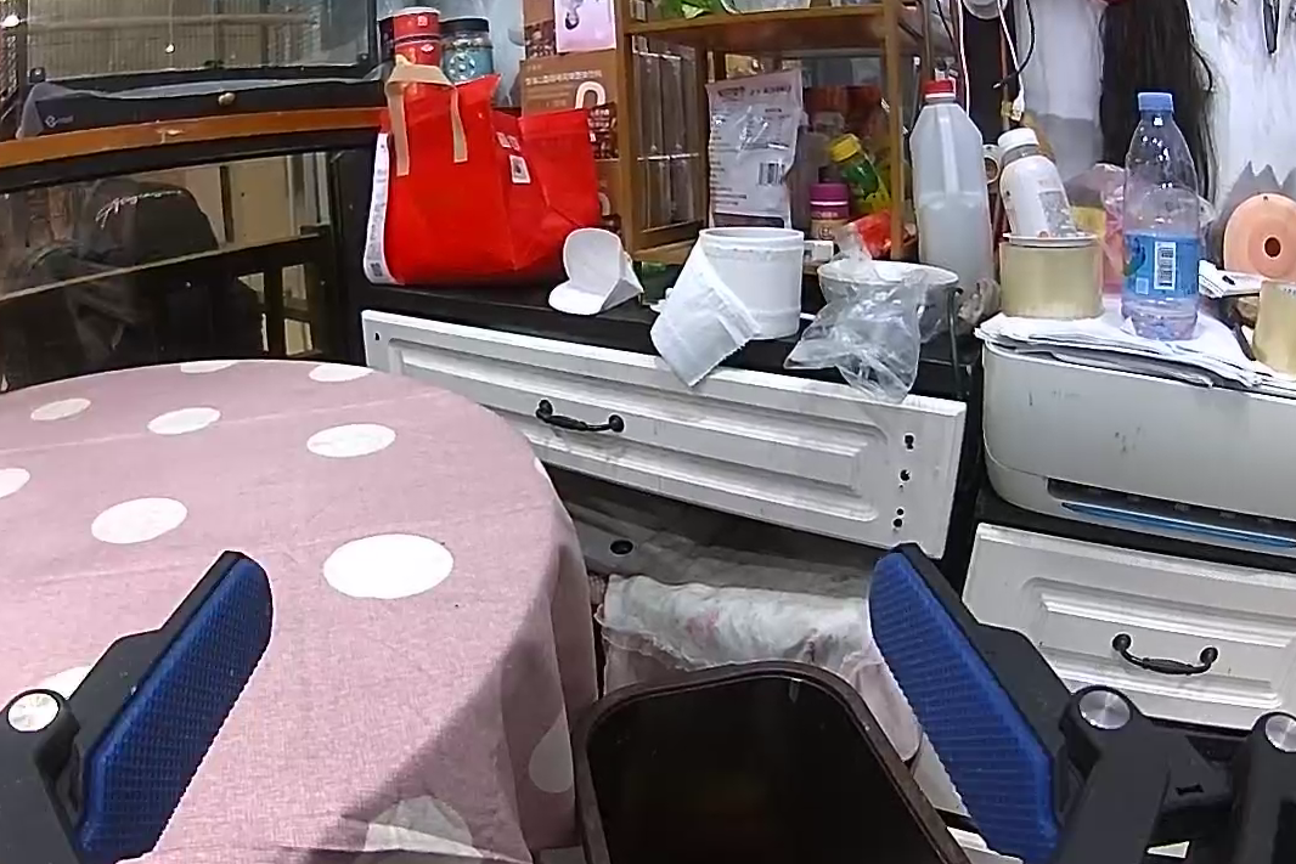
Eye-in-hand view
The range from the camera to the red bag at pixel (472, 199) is 892 mm.
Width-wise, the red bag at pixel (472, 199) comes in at 300 mm.
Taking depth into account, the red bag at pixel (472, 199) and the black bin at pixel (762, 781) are 707 mm apart.
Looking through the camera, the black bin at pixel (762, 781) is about 525 mm away.
